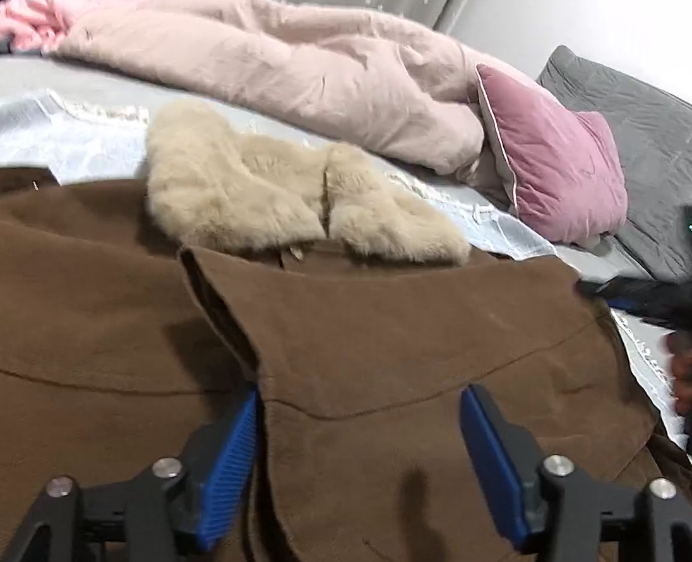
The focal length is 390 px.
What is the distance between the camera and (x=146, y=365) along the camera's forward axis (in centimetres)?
12.8

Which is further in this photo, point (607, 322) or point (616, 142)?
point (616, 142)

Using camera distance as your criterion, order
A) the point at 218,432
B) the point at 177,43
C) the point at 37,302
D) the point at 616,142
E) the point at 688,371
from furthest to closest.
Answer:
1. the point at 616,142
2. the point at 177,43
3. the point at 688,371
4. the point at 37,302
5. the point at 218,432

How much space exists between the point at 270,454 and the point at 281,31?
0.788m

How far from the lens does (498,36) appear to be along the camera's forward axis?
177.0 cm

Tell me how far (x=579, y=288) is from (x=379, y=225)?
217mm

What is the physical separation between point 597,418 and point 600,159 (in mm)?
842

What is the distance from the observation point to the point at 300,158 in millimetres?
323

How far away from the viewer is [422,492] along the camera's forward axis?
5.06 inches

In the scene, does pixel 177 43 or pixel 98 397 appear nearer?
pixel 98 397

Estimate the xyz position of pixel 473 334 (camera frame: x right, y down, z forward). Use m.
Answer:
(0.075, 0.031, 0.218)

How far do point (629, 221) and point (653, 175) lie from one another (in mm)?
210

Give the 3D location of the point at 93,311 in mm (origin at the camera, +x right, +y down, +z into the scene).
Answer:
(-101, 11, 132)

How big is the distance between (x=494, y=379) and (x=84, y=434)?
19.4 cm

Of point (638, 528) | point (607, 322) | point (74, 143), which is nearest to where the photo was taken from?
point (638, 528)

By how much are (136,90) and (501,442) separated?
1.905ft

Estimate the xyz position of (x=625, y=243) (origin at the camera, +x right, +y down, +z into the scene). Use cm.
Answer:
(95.1, -13.8, 107.1)

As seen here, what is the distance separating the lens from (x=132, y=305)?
0.144m

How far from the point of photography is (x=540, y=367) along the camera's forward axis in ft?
0.728

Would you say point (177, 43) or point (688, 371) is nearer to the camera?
point (688, 371)

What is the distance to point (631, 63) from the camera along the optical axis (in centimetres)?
114.7

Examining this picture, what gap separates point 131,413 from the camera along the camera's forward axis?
0.110 meters

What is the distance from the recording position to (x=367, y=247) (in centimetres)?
26.5
